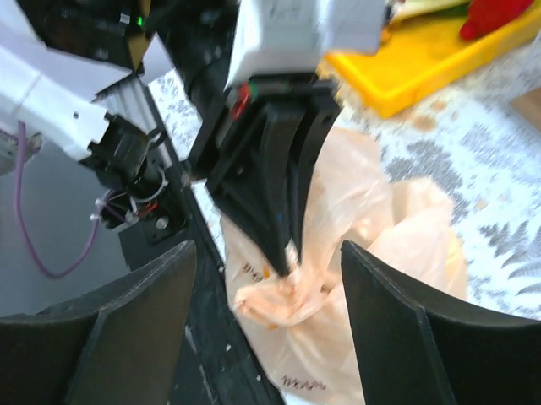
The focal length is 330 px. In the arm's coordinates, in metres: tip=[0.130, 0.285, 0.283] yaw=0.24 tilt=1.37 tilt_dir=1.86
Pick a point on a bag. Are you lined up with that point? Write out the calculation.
Bag: at (293, 321)
Where the gripper would land if it went straight down: (303, 294)
Error right in the image ≈ -0.007 m
Error up in the image ≈ -0.018 m
Image right, in the arm's axes = (cos(yaw), sin(yaw)) = (cos(0.24), sin(0.24)) = (0.971, 0.238)
Image up, in the arm's axes = (-sin(yaw), cos(yaw)) = (-0.238, 0.971)
Move = error right * image right + error up * image up = -0.007 * (0.971, 0.238) + (-0.018) * (-0.238, 0.971) = (-0.003, -0.019) m
Goal = tip + move = (0.130, 0.285) + (-0.003, -0.019) = (0.127, 0.266) m
Distance to move = sqrt((-0.003)^2 + (-0.019)^2) = 0.019 m
Lined up (within 0.02 m)? 0.019 < 0.02, so yes
